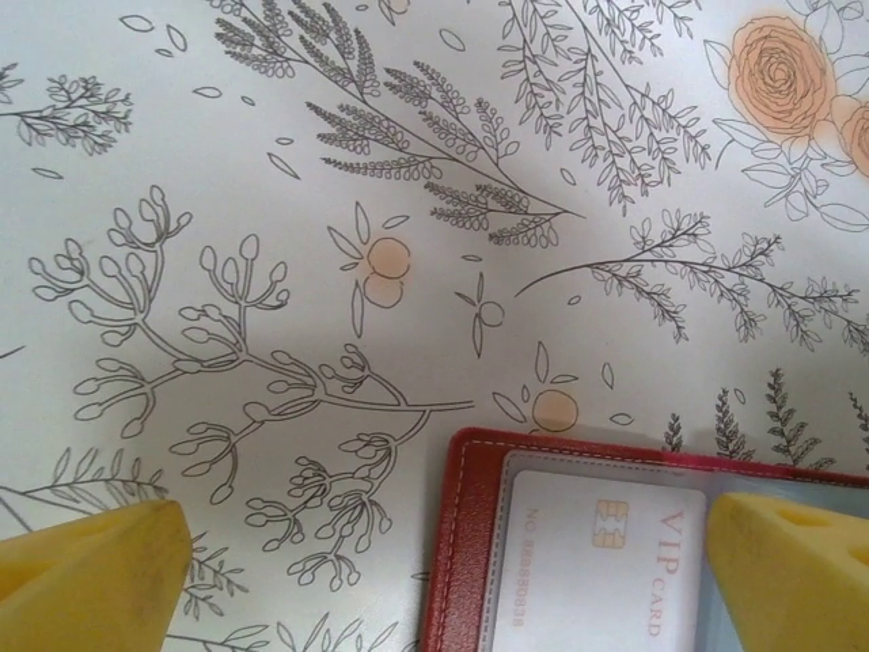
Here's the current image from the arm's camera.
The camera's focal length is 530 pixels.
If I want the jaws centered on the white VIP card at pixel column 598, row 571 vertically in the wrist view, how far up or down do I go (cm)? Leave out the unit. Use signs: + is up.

-4.0

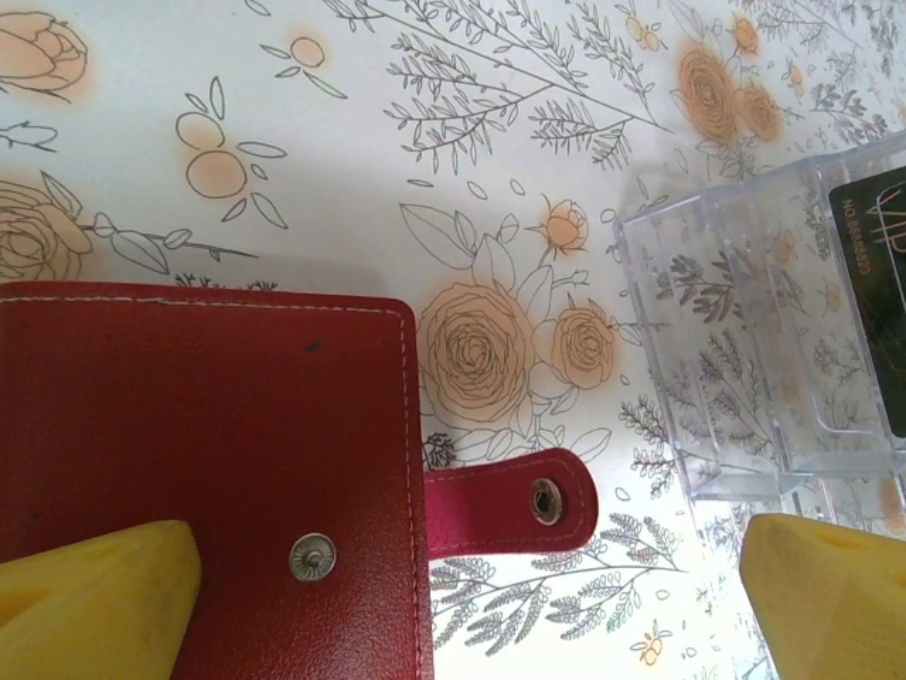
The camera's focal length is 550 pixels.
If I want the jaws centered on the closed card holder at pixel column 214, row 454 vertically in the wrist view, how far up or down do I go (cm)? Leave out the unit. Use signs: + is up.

1.1

